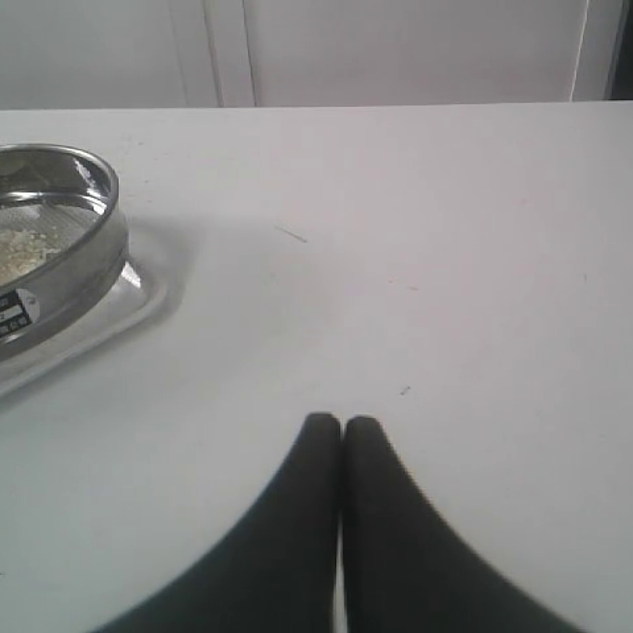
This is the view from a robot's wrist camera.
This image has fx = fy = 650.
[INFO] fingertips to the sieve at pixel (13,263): 42 cm
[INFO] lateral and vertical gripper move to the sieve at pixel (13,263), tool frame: 23 cm to the left, then 8 cm down
